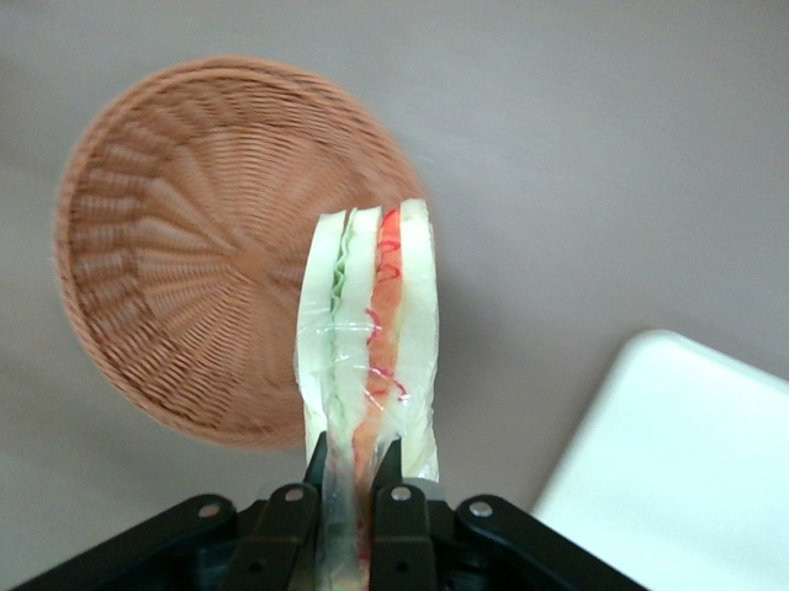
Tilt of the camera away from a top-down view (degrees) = 11
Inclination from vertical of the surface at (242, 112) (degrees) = 30
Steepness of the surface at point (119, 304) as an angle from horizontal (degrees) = 57
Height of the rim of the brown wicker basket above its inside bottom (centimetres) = 5
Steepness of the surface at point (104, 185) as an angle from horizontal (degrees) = 60
